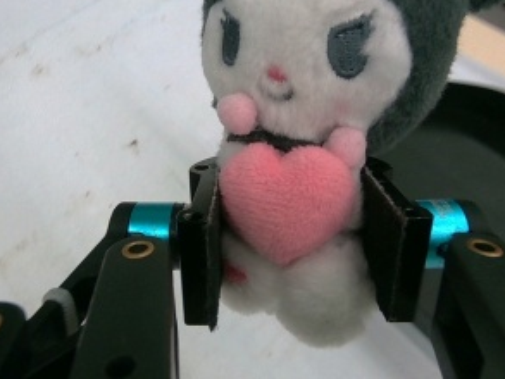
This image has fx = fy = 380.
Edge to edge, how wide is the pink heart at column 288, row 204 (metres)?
Close to 0.028 metres.

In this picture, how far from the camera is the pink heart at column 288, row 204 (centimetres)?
That's 8.1 centimetres.

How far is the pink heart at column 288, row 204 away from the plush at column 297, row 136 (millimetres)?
roughly 16 millimetres

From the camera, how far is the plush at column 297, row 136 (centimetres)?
I'd say 8.5 centimetres.

